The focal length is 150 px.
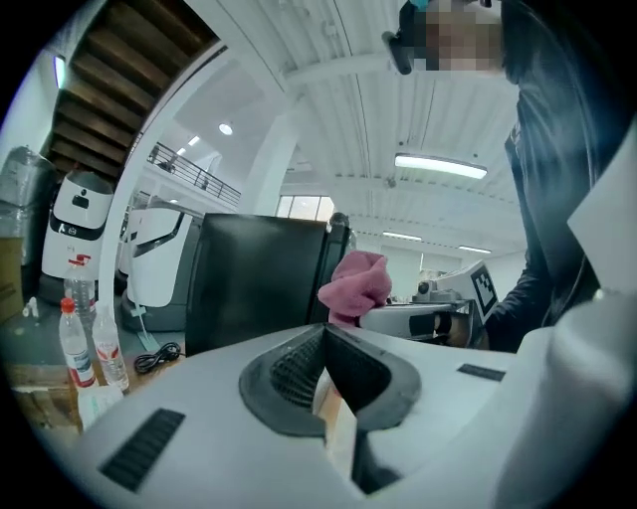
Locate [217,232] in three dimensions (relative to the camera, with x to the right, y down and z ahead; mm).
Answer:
(-247, -45, 315)

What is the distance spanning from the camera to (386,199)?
316.2cm

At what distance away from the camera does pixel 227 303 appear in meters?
0.277

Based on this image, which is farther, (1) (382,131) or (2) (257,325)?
(1) (382,131)

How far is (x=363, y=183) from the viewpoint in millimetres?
2594

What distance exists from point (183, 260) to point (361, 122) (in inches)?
93.98

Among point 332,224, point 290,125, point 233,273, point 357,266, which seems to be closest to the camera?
point 357,266

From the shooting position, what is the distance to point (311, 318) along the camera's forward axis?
0.748 feet

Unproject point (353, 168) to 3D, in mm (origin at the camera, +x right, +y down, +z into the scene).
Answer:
(568, -1464, 2437)

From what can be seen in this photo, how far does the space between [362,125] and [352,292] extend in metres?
2.189

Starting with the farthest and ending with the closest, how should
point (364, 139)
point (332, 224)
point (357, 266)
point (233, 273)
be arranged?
point (364, 139)
point (233, 273)
point (332, 224)
point (357, 266)

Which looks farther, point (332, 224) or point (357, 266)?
point (332, 224)

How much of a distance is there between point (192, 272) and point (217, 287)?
0.388 feet

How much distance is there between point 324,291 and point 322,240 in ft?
0.385

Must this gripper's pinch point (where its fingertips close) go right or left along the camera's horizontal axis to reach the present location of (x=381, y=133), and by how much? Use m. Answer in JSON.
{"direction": "right", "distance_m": 0.764}

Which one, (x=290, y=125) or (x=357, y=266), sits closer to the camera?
(x=357, y=266)

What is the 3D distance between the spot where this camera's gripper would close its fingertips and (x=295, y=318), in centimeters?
14.8

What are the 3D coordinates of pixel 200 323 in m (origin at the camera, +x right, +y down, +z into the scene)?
(-0.301, 0.181, 0.294)

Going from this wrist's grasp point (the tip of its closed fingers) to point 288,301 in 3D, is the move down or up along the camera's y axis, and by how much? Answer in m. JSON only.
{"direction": "down", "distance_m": 0.032}

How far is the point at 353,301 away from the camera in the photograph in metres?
0.129

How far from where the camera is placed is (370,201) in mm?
3441

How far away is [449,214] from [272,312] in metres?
4.158

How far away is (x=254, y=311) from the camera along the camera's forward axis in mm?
258

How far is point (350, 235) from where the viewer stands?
246 millimetres

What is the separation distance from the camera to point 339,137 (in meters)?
1.825

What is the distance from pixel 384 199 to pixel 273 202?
2767 mm

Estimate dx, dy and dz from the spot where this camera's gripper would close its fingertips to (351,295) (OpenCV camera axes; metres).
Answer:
(0.019, -0.013, 0.020)
